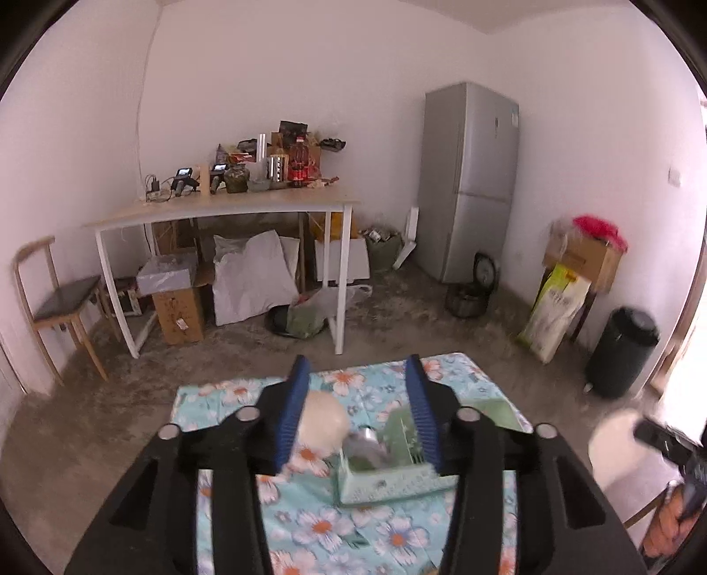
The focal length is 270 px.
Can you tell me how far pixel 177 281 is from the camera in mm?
1105

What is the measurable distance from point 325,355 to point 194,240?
4.095 feet

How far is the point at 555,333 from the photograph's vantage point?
47.75 inches

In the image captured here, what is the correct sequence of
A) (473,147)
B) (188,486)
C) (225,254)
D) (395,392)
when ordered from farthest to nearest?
(473,147)
(225,254)
(395,392)
(188,486)

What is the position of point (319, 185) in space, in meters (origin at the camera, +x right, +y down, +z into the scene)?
(-0.178, -0.589, 1.326)

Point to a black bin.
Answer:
(628, 358)

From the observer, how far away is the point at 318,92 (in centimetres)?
172.0

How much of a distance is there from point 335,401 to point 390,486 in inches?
4.33

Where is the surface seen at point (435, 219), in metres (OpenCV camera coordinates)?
(0.669, -0.647, 2.096)

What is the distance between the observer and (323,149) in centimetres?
187.7

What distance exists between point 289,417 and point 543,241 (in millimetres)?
2303

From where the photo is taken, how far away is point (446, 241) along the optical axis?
200.0 cm

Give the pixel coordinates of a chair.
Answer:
[53, 301]

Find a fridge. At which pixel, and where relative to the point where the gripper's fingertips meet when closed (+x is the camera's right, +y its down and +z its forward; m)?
[469, 182], offset (0.856, -0.893, 1.622)

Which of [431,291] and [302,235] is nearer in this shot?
[302,235]

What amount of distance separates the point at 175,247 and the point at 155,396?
39.07 inches

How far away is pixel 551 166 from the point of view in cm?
149.6

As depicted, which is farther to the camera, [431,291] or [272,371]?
[431,291]

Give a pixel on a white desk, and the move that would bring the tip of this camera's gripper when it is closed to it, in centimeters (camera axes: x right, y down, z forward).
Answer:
(230, 208), offset (-45.9, -36.9, 77.4)

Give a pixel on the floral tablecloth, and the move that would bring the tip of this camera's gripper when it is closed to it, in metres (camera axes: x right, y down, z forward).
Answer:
(309, 527), offset (-0.049, 0.225, 0.095)

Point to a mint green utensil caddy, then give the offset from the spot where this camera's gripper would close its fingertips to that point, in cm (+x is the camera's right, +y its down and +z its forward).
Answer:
[389,482], offset (3.6, 14.5, 8.9)

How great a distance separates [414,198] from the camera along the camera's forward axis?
2326 mm

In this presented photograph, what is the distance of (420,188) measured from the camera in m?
2.239
